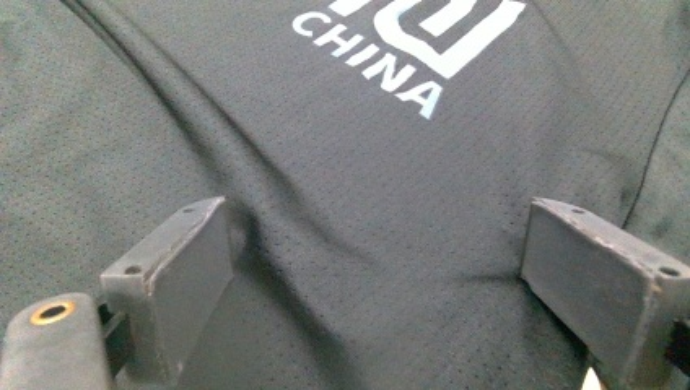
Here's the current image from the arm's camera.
Judging from the image, how far is the surface at (213, 109) from the logo at (415, 49), in centimeters? Just the number.
10.4
Tell me how far into the scene the surface at (565, 216) sits, measured from the camera. [centimeters] Just the number.
8.1
Work out how far the logo at (415, 49) is from the camera's viewpoint. [centimeters] Just the number.
18.0
Find the depth of the surface at (448, 174). [centimeters] Just the number.
12.9
Is it the case that the surface at (414, 121) lies farther from the camera than the surface at (471, 273)? Write 1 for yes and 0 for no.
1
How far away does the surface at (484, 260) sit from the point where this was shot, in centimeters? Just the number.
10.5
Based on this photo, what's the distance between the surface at (536, 124) and the surface at (471, 273), in centimeters? Just the number.
8.8
How far do you reckon the surface at (448, 174) is from the surface at (414, 121), in centimeters? Just the number.
3.1
